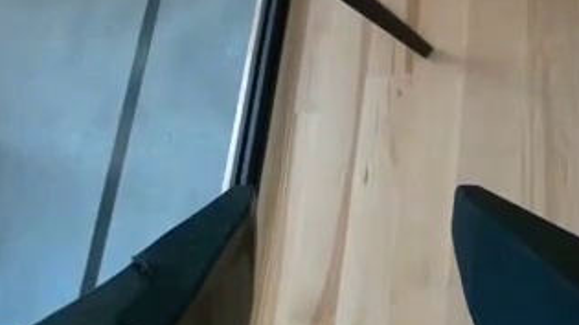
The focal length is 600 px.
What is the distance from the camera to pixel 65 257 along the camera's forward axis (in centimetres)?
207.0

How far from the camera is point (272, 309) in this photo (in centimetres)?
50.8

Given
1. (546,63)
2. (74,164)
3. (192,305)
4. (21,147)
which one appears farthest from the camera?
(21,147)

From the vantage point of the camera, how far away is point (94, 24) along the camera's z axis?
2.364m

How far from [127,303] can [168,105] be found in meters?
1.946

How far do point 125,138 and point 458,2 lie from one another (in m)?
1.722

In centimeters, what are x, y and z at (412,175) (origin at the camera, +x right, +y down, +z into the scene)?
(9.6, 0.9, 46.3)

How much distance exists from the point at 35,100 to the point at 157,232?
1010 millimetres

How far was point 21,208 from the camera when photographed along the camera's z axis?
2.307 m

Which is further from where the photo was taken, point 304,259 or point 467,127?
point 304,259

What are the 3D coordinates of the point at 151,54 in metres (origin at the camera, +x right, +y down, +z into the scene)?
(-0.485, -0.386, 2.094)

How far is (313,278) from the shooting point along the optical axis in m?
0.493

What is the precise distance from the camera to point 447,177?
17.58 inches

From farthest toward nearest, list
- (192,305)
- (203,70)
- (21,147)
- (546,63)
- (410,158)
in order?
(21,147)
(203,70)
(410,158)
(546,63)
(192,305)

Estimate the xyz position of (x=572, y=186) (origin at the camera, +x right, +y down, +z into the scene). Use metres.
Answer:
(0.190, 0.016, 0.393)

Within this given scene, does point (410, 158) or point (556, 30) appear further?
point (410, 158)

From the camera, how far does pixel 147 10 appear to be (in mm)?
2184

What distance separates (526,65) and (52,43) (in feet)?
7.982

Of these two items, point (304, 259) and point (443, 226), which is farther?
point (304, 259)

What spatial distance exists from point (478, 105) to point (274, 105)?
0.643ft

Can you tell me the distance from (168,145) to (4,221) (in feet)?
2.894

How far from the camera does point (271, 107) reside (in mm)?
563

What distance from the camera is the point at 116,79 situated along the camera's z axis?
7.146ft
